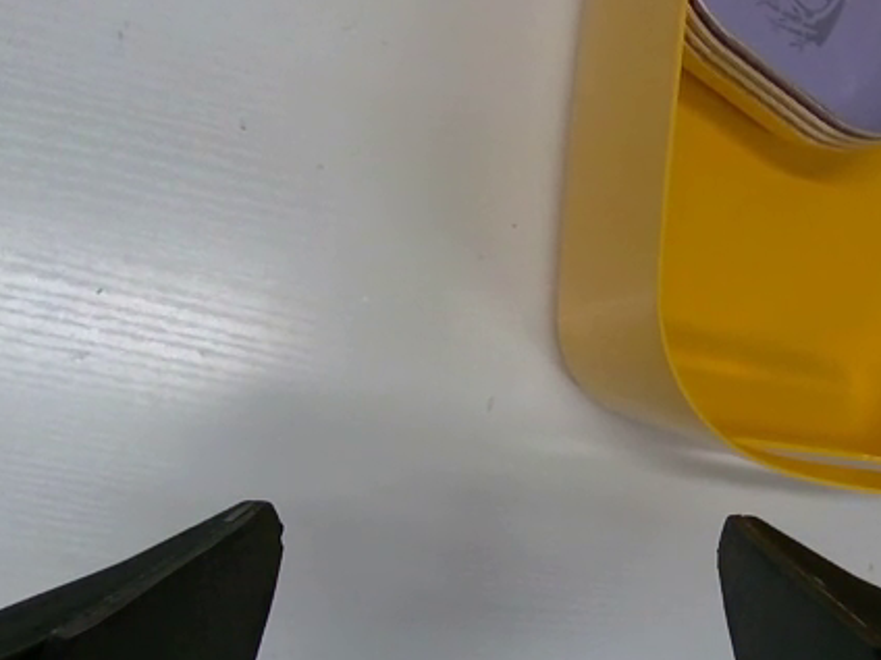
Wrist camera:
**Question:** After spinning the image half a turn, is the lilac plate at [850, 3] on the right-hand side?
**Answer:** no

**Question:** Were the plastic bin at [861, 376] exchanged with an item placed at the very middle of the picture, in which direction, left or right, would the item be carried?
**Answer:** right

